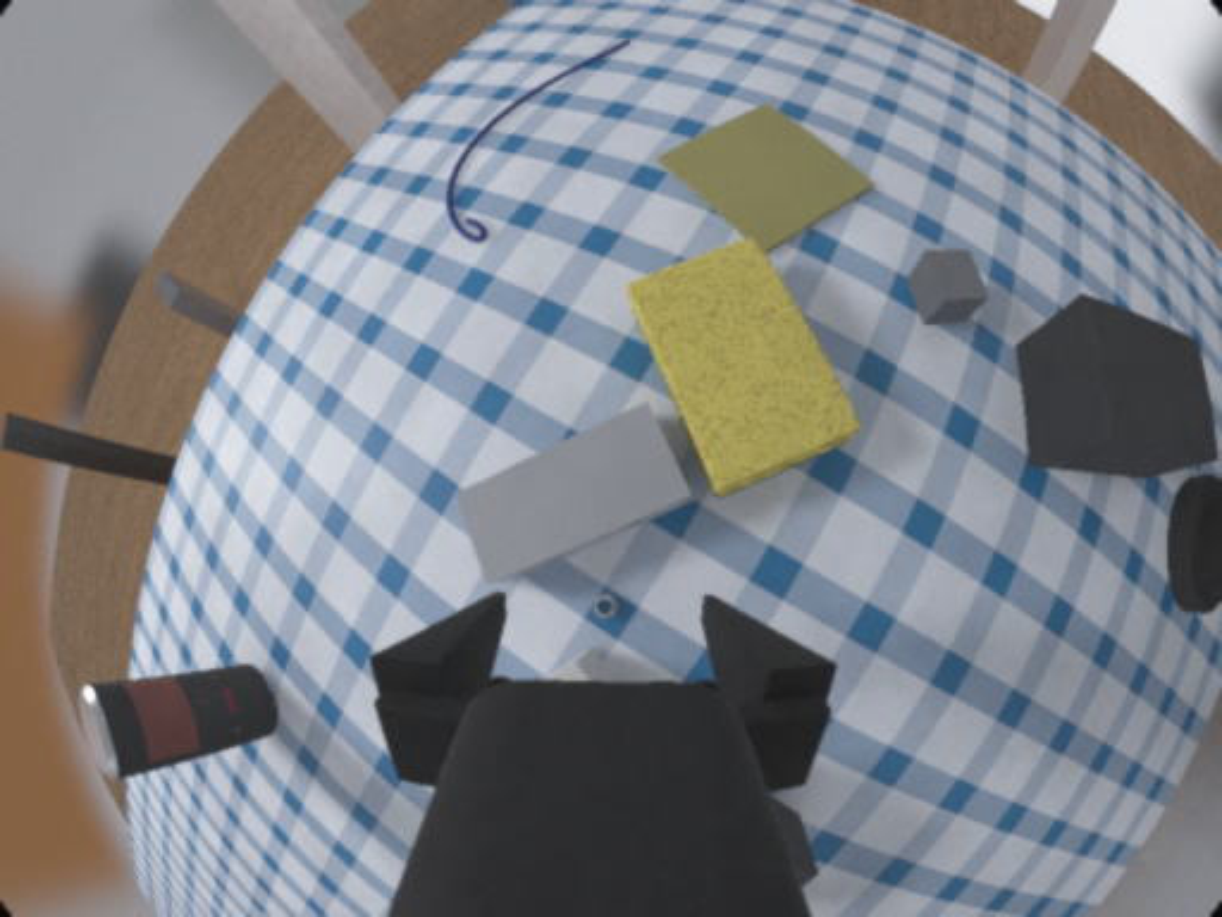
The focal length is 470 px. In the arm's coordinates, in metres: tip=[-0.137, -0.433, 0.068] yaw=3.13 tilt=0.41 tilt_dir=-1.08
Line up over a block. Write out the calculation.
Block: pixel (574, 495)
Spot straight below the gripper: (633, 589)
Offset right in the image ≈ -0.021 m
Offset up in the image ≈ 0.039 m
Image right, in the arm's axes = (cos(yaw), sin(yaw)) = (cos(3.13), sin(3.13)) = (-1.000, 0.012)
Image up, in the arm's axes = (-sin(yaw), cos(yaw)) = (-0.012, -1.000)
Move = offset right × image right + offset up × image up = -0.021 × (-1.000, 0.012) + 0.039 × (-0.012, -1.000) = (0.021, -0.039) m
Goal = tip + move = (-0.137, -0.433) + (0.021, -0.039) = (-0.116, -0.472) m
Distance to move = √(0.021² + (-0.039)²) = 0.044 m
Lined up before moving (within 0.02 m)? 0.044 ≥ 0.02, so no
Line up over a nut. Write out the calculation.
Nut: pixel (612, 600)
Spot straight below the gripper: (633, 589)
Offset right in the image ≈ -0.008 m
Offset up in the image ≈ -0.005 m
Image right, in the arm's axes = (cos(yaw), sin(yaw)) = (cos(3.13), sin(3.13)) = (-1.000, 0.012)
Image up, in the arm's axes = (-sin(yaw), cos(yaw)) = (-0.012, -1.000)
Move = offset right × image right + offset up × image up = -0.008 × (-1.000, 0.012) + (-0.005) × (-0.012, -1.000) = (0.008, 0.005) m
Goal = tip + move = (-0.137, -0.433) + (0.008, 0.005) = (-0.129, -0.428) m
Distance to move = √(0.008² + 0.005²) = 0.009 m
Lined up before moving (within 0.02 m)? 0.009 < 0.02, so yes
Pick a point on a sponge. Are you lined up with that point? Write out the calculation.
Sponge: pixel (741, 366)
Spot straight below the gripper: (633, 589)
Offset right in the image ≈ 0.047 m
Offset up in the image ≈ 0.091 m
Image right, in the arm's axes = (cos(yaw), sin(yaw)) = (cos(3.13), sin(3.13)) = (-1.000, 0.012)
Image up, in the arm's axes = (-sin(yaw), cos(yaw)) = (-0.012, -1.000)
Move = offset right × image right + offset up × image up = 0.047 × (-1.000, 0.012) + 0.091 × (-0.012, -1.000) = (-0.048, -0.090) m
Goal = tip + move = (-0.137, -0.433) + (-0.048, -0.090) = (-0.185, -0.523) m
Distance to move = √((-0.048)² + (-0.090)²) = 0.102 m
Lined up (within 0.02 m)? 0.102 ≥ 0.02, so no
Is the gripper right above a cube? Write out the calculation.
Cube: pixel (946, 285)
Spot straight below the gripper: (633, 589)
Offset right in the image ≈ 0.150 m
Offset up in the image ≈ 0.132 m
Image right, in the arm's axes = (cos(yaw), sin(yaw)) = (cos(3.13), sin(3.13)) = (-1.000, 0.012)
Image up, in the arm's axes = (-sin(yaw), cos(yaw)) = (-0.012, -1.000)
Move = offset right × image right + offset up × image up = 0.150 × (-1.000, 0.012) + 0.132 × (-0.012, -1.000) = (-0.152, -0.130) m
Goal = tip + move = (-0.137, -0.433) + (-0.152, -0.130) = (-0.289, -0.563) m
Distance to move = √((-0.152)² + (-0.130)²) = 0.200 m
Lined up (within 0.02 m)? 0.200 ≥ 0.02, so no
